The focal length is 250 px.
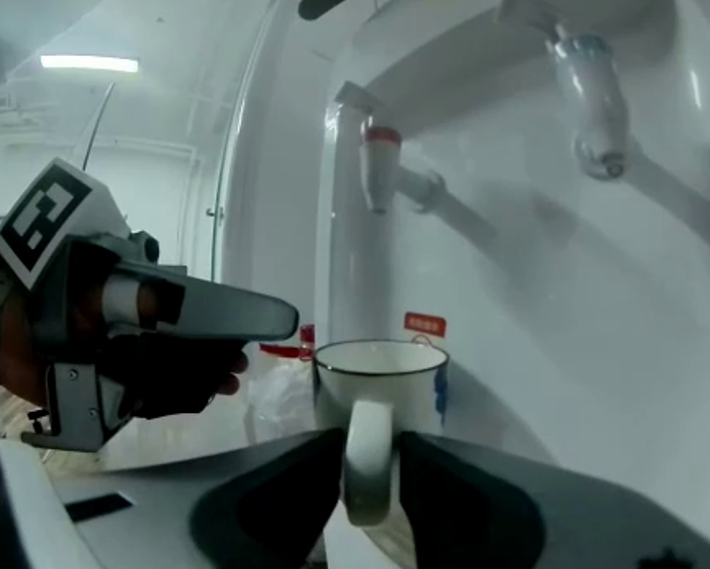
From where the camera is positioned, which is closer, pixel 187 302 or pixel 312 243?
pixel 187 302

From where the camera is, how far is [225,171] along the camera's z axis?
0.597 metres

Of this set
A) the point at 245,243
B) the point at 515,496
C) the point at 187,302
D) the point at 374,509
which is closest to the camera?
the point at 515,496

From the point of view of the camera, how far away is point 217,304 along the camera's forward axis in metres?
0.121

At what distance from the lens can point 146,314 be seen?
10.3 centimetres

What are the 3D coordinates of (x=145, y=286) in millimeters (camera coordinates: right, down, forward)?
(-103, -1, 103)

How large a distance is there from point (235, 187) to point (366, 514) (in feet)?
2.214

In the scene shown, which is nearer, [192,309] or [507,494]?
[507,494]

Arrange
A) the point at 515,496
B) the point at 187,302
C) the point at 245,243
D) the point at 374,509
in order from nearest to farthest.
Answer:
the point at 515,496 → the point at 374,509 → the point at 187,302 → the point at 245,243

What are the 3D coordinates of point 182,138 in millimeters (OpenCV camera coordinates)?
(-2669, -2292, 3194)

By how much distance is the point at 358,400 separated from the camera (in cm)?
9.7

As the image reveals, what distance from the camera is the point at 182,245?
343.4 centimetres

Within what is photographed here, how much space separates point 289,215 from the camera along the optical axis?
0.645 m

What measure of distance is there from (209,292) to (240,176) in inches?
23.00

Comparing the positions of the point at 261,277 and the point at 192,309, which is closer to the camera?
the point at 192,309

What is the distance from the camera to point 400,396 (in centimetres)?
9.7

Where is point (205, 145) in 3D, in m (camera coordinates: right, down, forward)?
(-2.370, -2.236, 3.415)

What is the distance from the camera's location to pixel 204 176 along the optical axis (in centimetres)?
352.9

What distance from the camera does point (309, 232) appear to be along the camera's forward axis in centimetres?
66.9

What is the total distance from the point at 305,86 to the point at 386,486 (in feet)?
3.125

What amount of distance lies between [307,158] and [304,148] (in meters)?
0.032

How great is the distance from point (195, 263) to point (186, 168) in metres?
1.543
